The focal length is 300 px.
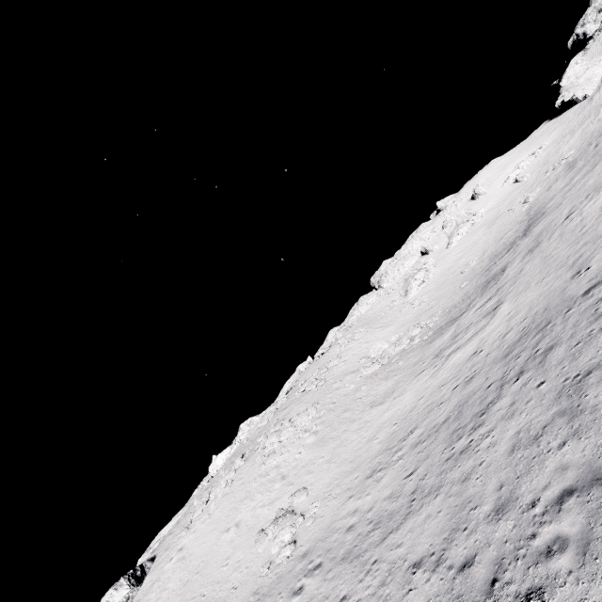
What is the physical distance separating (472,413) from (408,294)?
1550 inches

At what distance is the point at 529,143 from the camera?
67.1m

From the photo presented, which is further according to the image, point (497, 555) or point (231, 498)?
point (231, 498)

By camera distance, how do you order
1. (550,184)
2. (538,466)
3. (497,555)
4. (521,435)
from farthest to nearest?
(550,184)
(521,435)
(538,466)
(497,555)

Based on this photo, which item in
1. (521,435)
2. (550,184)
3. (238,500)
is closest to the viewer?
(521,435)

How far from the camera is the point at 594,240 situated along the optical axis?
56.9ft

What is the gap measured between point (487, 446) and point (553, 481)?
3.32 m

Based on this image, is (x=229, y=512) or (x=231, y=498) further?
(x=231, y=498)

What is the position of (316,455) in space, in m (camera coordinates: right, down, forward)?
(1.23, 12.26, 23.84)

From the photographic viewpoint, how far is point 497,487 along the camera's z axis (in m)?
9.02

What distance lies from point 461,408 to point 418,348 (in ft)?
49.1

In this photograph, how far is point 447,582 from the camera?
7926 mm

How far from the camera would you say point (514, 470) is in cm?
898

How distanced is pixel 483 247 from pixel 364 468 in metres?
41.3

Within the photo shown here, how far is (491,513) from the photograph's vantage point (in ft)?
27.8

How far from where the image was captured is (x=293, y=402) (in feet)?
128

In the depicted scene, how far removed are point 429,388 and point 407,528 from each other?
10.3m

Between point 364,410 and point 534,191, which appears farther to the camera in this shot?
point 534,191

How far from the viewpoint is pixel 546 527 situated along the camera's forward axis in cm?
688

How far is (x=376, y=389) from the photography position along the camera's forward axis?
26.6 m

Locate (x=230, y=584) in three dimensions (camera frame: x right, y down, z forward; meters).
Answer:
(-4.14, 16.74, 17.77)

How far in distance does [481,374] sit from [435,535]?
8658 millimetres

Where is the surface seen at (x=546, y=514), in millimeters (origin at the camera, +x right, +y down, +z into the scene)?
(5784, 5052, 7105)
